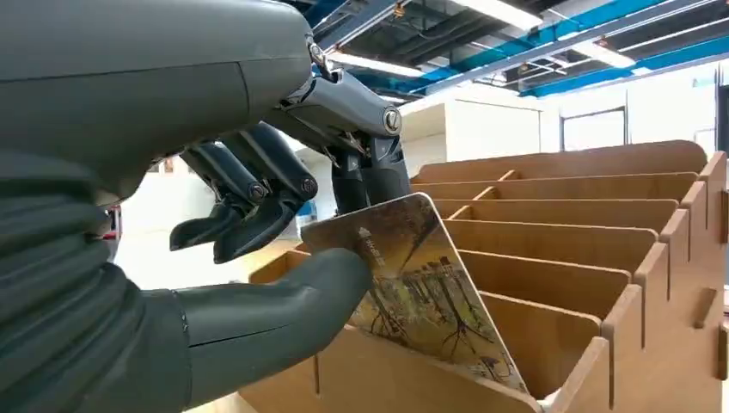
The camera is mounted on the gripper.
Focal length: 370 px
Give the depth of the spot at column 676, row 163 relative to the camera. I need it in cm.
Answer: 19.0 centimetres
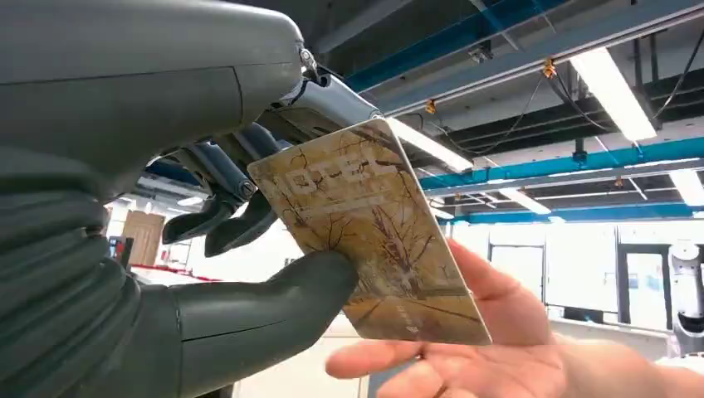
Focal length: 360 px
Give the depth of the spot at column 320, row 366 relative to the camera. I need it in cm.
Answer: 50.3 centimetres
